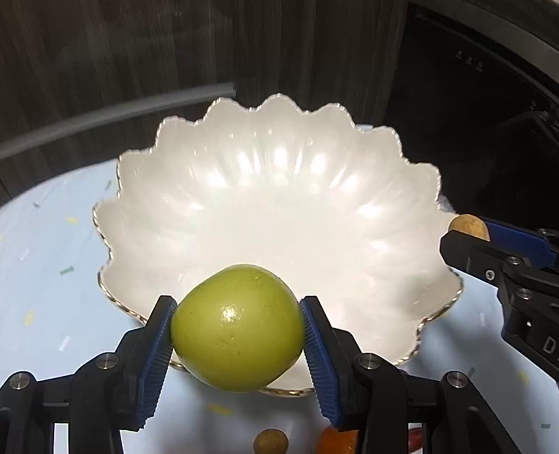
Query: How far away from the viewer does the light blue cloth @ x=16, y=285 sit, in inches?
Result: 8.1 inches
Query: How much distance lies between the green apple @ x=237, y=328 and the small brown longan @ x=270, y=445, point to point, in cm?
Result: 12.5 centimeters
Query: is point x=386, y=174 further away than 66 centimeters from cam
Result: Nope
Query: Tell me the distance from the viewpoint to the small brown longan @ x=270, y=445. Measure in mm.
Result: 154 millimeters
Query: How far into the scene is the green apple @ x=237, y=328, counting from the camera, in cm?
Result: 8.6 centimeters
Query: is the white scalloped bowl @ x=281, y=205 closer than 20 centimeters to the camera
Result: Nope
